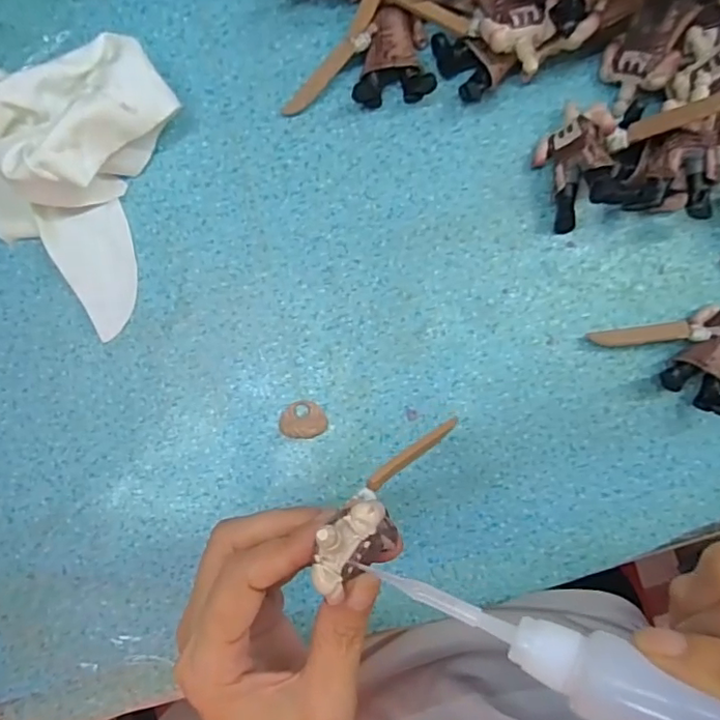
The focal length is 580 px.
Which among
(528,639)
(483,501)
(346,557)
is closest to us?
(528,639)

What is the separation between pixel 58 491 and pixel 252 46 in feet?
0.834

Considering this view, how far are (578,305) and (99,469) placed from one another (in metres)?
0.265

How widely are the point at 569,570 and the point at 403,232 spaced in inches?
7.73

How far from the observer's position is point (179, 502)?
291mm

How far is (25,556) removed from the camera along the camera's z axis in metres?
0.283

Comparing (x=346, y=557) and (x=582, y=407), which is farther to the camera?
(x=582, y=407)

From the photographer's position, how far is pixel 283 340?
305mm

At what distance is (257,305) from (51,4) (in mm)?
192

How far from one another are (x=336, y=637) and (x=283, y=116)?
0.838ft

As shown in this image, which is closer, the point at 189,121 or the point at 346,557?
the point at 346,557

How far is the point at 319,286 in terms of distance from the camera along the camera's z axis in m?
0.309

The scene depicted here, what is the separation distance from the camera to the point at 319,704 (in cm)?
18.6

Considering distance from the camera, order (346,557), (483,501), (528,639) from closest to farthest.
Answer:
1. (528,639)
2. (346,557)
3. (483,501)

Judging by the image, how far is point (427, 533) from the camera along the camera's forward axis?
303 millimetres

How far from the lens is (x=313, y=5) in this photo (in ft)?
1.052

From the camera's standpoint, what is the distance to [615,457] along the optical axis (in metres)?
0.312

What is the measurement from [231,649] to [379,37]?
0.285m

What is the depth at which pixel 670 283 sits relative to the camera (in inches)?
12.62

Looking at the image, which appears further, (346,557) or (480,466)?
(480,466)

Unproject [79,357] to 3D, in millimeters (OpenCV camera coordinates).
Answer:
(-150, -1, 298)

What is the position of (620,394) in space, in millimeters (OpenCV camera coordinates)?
(134, 19, 315)

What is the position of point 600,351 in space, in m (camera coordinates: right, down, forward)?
(0.123, -0.003, 0.315)
